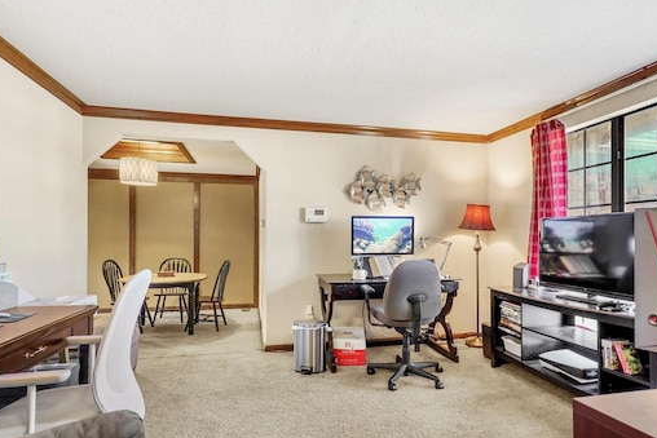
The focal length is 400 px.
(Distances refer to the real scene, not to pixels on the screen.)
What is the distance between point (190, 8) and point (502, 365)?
3468 millimetres

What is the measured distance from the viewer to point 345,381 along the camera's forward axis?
10.1 ft

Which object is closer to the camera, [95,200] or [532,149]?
[532,149]

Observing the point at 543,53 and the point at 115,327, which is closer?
the point at 115,327

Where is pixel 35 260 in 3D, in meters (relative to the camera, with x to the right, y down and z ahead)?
(-2.02, 0.29, 2.80)

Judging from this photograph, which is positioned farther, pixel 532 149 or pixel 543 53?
pixel 532 149

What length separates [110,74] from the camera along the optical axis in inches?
115

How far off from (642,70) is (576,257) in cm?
135

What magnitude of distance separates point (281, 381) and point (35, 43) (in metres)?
2.78

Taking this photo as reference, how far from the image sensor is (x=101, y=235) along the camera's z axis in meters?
6.20

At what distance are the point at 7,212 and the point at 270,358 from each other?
231 centimetres

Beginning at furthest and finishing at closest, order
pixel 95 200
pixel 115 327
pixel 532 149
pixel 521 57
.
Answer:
pixel 95 200
pixel 532 149
pixel 521 57
pixel 115 327

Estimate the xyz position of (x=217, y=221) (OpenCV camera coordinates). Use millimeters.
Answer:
(-1804, 55, 6564)

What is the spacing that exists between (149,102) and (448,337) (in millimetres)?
3365

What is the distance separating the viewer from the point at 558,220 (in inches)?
117

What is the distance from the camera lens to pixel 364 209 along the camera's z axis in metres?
4.15

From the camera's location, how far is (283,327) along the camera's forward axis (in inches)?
155

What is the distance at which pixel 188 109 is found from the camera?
3.68 metres

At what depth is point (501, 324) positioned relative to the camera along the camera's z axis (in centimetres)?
334

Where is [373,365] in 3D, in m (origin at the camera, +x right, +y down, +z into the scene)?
(0.38, 1.23, 3.23)

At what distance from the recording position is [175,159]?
5.75 meters

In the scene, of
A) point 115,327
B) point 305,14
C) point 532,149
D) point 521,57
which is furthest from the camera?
point 532,149

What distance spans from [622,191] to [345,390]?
2572 millimetres
